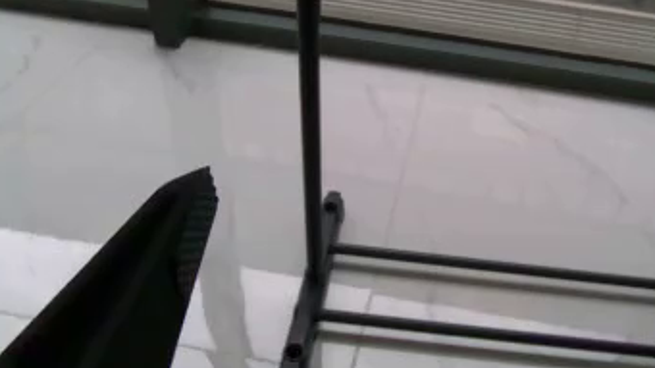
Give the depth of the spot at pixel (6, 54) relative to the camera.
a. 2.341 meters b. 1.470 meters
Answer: b
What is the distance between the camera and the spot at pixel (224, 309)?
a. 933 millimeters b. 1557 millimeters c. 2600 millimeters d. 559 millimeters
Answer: a
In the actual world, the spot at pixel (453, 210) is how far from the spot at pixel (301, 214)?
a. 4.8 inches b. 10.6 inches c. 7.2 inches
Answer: b
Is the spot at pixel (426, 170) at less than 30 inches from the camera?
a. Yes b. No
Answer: b
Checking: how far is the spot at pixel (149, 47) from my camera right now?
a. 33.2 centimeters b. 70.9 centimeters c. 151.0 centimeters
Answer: c
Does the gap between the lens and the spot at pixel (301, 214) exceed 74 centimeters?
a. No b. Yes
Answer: b
